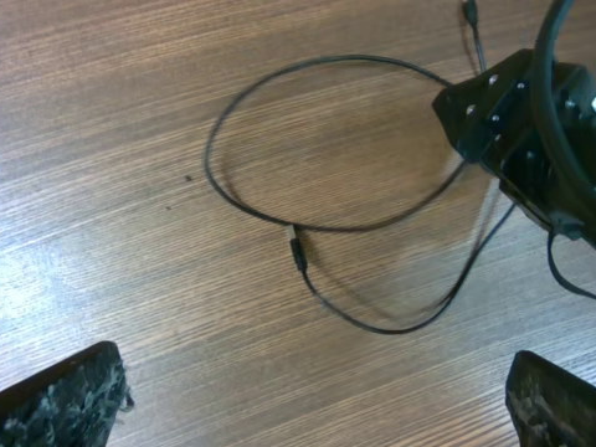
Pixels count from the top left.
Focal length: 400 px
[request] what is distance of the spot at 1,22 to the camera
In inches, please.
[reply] 11.7 inches
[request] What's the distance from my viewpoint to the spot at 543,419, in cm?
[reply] 7.8 centimetres
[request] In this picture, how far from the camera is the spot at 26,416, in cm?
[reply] 6.7 centimetres
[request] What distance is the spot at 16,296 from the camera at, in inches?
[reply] 11.3 inches
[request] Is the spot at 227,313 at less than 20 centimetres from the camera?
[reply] no
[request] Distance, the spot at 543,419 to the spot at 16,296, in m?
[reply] 0.322 metres
